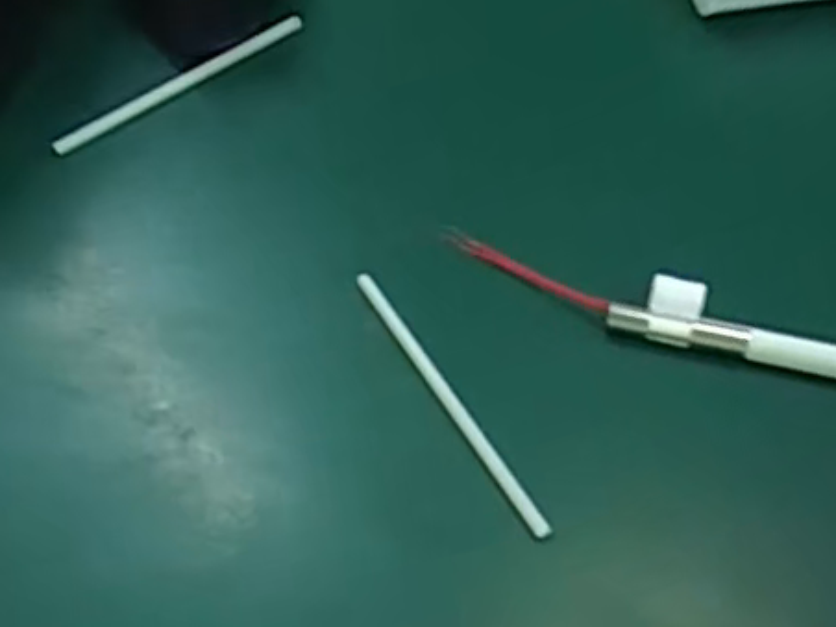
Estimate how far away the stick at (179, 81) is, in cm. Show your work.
Edge pixels: (53, 153), (301, 21)
Actual span ≈ 6.0 cm
Span in the image = √((301 − 53)² + (153 − 21)²) = 281 px
Focal length ≈ 1070 px
Depth = focal length × actual span ÷ span in the image = 1070 × 6.0 ÷ 281 = 22.8 cm
